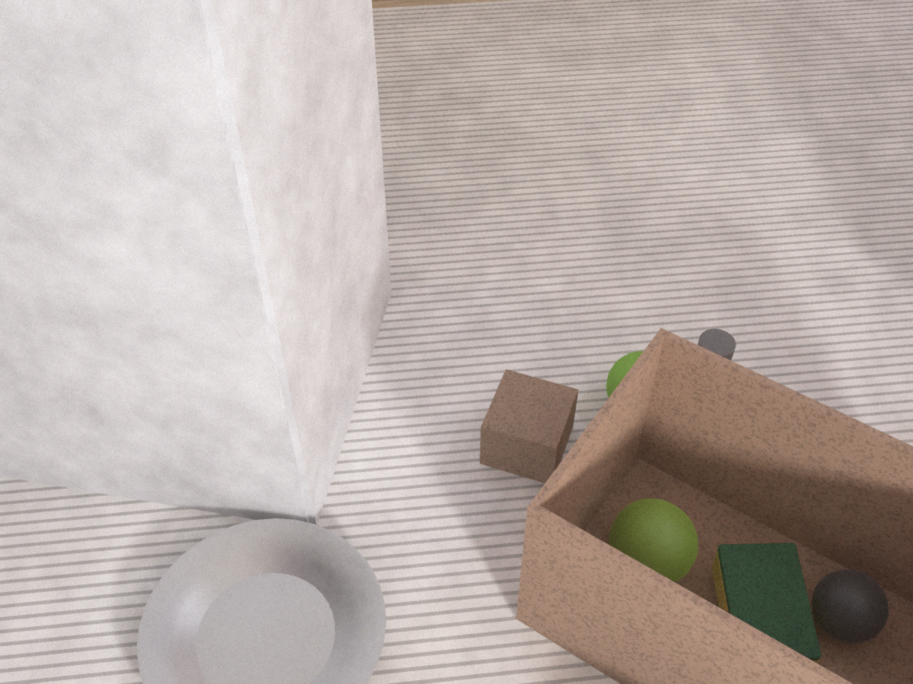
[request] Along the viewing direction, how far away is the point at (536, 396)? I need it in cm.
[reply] 90.2
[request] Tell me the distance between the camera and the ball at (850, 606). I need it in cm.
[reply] 77.4
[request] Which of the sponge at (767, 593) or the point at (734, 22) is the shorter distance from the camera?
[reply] sponge at (767, 593)
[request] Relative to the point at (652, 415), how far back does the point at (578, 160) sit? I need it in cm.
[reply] 33.3
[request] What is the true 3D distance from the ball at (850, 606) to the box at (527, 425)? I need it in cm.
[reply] 29.0
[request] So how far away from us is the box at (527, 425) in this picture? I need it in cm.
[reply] 88.1
